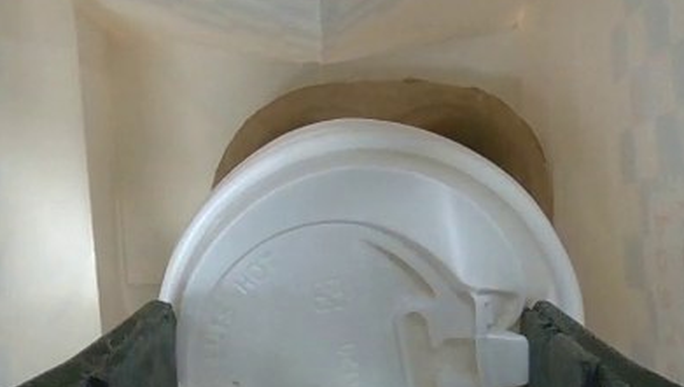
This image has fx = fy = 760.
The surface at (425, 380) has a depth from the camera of 14.7 cm.
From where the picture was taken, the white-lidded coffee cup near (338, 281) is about 14.8 cm away.
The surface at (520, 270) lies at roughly 14.7 cm from the camera.
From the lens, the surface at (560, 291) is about 14.8 cm away.
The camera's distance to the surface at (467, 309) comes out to 14.6 cm.
